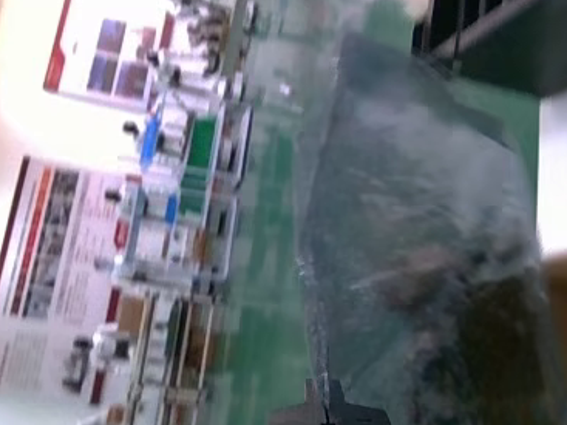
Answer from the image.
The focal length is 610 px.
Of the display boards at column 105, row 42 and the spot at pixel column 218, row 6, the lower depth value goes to the spot at pixel column 218, row 6.
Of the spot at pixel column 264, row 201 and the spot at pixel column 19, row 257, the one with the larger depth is the spot at pixel column 19, row 257.
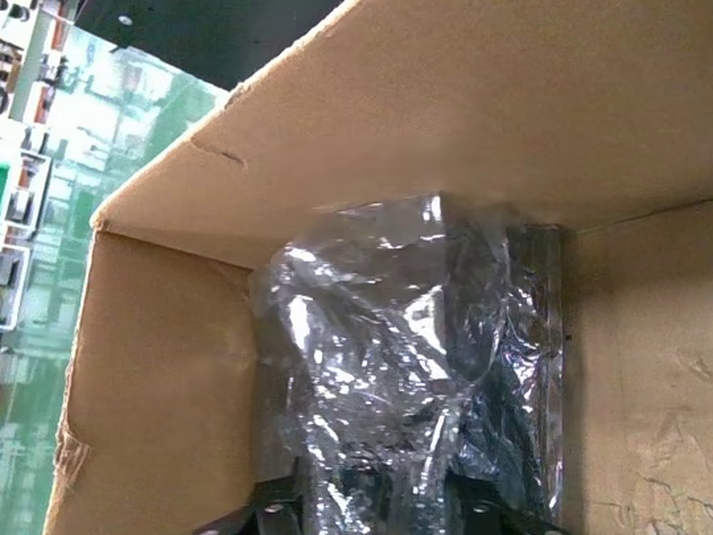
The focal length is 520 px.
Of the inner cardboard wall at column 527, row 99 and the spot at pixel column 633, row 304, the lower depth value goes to the inner cardboard wall at column 527, row 99.
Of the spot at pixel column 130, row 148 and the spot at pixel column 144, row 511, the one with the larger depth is the spot at pixel column 130, row 148.
